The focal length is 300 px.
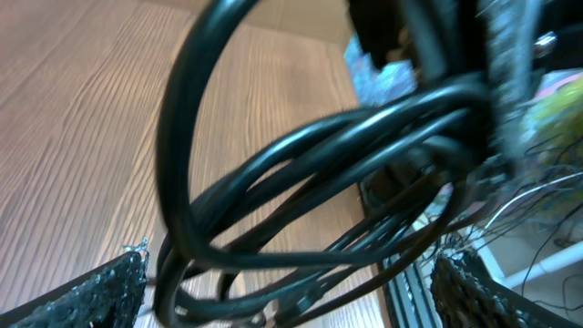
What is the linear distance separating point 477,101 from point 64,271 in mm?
418

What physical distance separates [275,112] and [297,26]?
35.4cm

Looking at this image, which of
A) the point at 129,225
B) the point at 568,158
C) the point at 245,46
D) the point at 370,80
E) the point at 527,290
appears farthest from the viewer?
the point at 527,290

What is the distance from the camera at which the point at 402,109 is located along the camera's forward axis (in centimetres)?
6.7

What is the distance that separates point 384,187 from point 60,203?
1.442ft

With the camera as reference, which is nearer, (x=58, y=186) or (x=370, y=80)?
(x=58, y=186)

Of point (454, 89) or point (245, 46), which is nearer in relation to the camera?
point (454, 89)

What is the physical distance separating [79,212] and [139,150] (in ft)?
0.400

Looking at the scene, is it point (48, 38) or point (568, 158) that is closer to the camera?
point (48, 38)

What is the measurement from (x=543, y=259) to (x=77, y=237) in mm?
1677

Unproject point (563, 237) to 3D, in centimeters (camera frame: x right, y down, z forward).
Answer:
(109.7, 29.5, 118.8)

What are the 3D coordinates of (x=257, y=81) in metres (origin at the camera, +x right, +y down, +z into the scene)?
(-0.077, -0.181, 0.649)

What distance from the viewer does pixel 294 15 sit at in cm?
79.3

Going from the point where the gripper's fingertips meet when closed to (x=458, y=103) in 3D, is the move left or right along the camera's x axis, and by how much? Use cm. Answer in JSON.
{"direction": "right", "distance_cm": 4.2}

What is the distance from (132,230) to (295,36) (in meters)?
0.666

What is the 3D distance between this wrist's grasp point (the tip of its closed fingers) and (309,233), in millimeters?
353

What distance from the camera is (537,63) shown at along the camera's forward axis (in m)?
0.102

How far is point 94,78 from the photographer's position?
1.735 ft

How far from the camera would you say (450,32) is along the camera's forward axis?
0.281ft

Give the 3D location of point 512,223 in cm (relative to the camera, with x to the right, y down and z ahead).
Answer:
(90.7, 24.4, 120.9)

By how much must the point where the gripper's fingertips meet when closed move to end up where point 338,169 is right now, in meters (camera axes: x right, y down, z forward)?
(0.011, -0.033, -0.029)

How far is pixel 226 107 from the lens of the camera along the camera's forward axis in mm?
571

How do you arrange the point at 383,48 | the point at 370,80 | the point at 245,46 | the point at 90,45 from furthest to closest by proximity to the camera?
the point at 370,80 → the point at 245,46 → the point at 90,45 → the point at 383,48

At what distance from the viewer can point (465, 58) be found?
0.277ft

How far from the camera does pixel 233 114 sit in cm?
56.3

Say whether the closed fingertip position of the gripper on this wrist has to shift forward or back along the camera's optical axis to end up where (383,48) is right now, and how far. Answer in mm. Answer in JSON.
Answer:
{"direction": "forward", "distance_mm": 57}

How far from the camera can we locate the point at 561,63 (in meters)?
0.115
